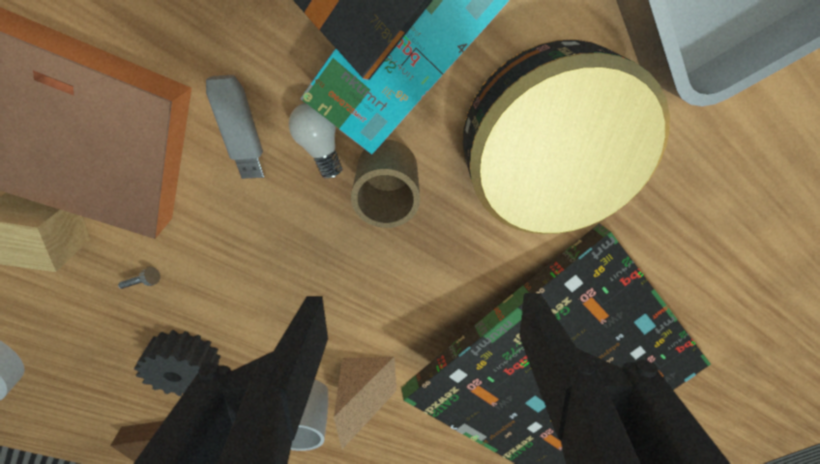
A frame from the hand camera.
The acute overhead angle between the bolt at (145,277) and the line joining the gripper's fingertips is 18°.
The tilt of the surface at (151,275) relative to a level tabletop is 90°.
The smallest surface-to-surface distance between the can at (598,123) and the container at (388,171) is 2.4 cm.
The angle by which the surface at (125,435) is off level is 90°.
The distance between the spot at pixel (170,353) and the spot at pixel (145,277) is 6.7 cm.
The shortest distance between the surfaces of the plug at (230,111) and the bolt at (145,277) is 9.8 cm.
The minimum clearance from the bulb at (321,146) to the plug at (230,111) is 2.0 cm.
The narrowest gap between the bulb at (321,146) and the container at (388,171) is 0.7 cm.
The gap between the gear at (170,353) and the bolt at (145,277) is 5.0 cm.
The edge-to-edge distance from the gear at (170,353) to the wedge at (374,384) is 9.4 cm.
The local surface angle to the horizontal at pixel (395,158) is 90°.
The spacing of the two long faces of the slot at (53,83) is 0.4 cm.
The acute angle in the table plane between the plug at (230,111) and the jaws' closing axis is 88°.
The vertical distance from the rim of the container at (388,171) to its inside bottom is 3.0 cm.
